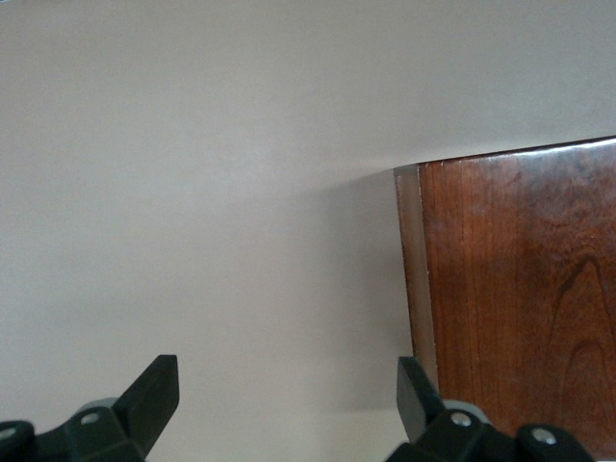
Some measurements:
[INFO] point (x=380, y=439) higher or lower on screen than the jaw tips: Lower.
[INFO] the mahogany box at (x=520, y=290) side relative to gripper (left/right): Right.
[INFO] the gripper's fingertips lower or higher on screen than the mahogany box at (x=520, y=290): Lower.
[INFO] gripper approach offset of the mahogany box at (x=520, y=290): 0.218 metres.
